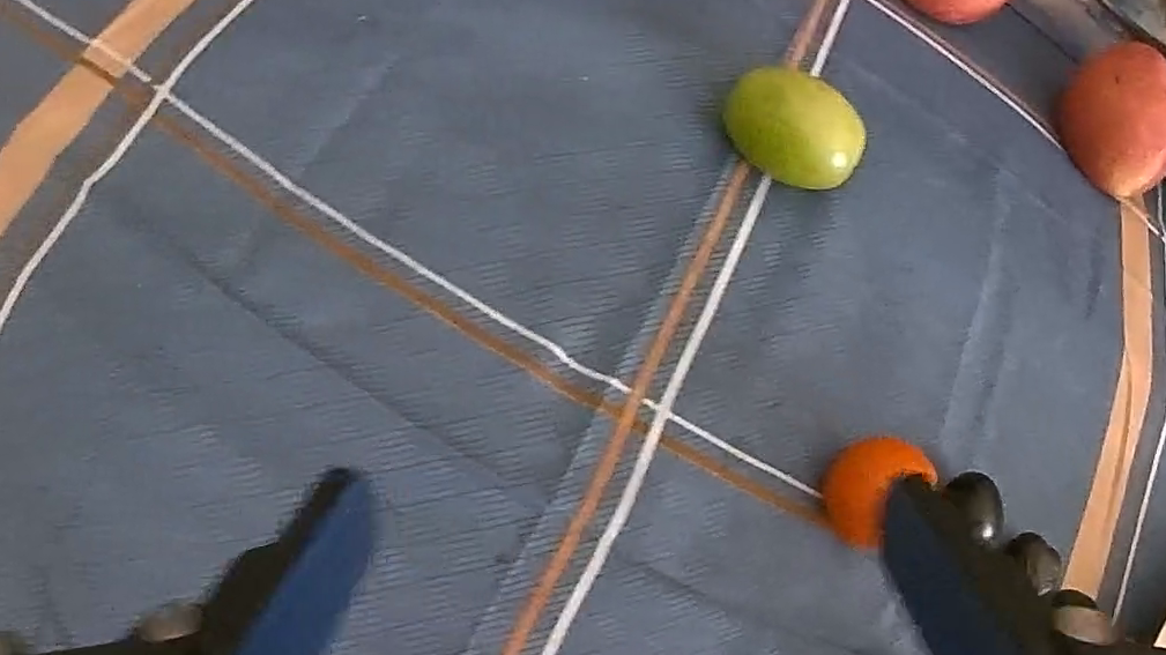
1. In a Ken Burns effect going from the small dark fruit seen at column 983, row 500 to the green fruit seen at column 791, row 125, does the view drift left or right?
left
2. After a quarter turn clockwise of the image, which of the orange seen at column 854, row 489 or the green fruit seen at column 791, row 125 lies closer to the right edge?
the green fruit
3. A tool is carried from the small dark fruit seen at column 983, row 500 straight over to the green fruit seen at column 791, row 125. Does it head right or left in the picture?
left
